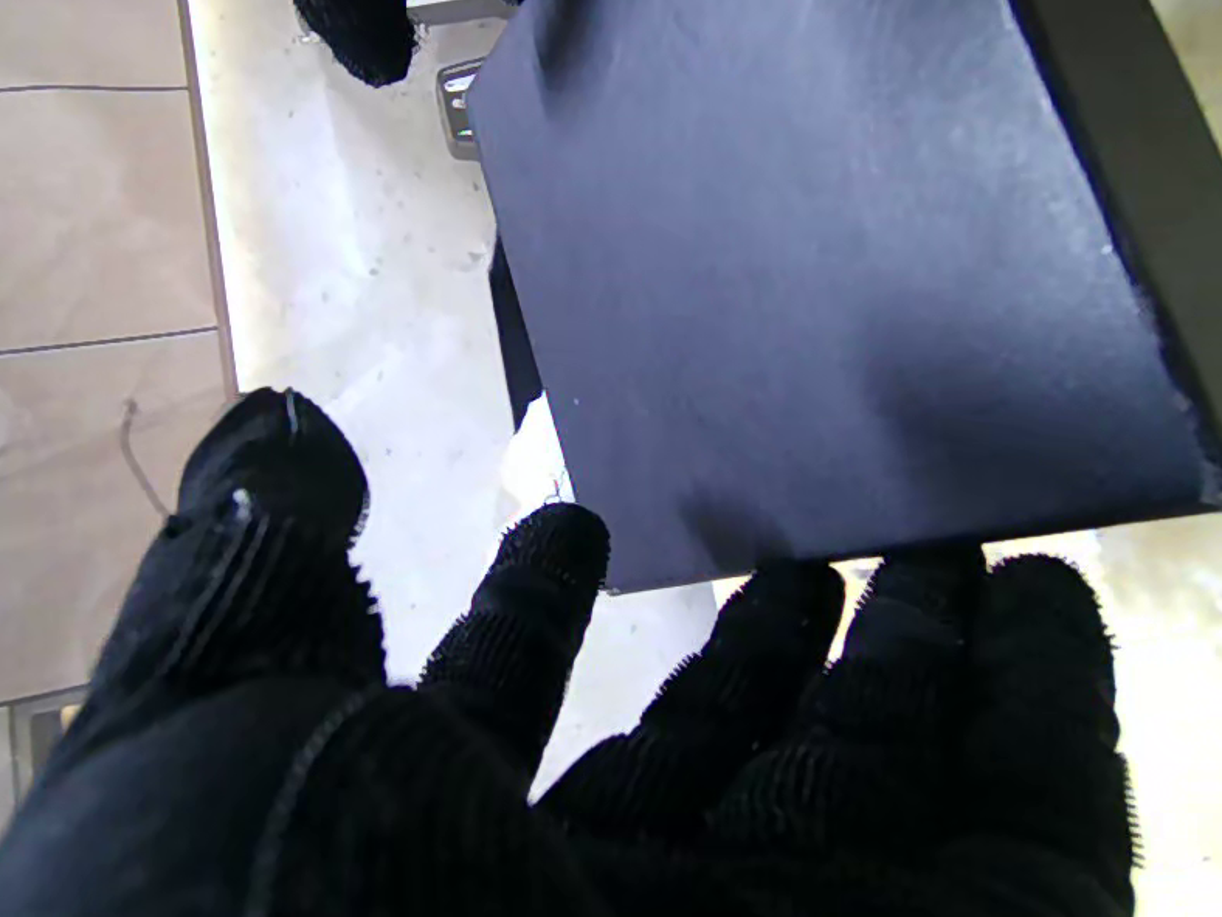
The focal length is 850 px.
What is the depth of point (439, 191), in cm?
72.1
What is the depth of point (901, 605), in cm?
12.8
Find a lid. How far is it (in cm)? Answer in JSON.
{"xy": [836, 222], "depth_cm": 13.3}
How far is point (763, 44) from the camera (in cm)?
13.8
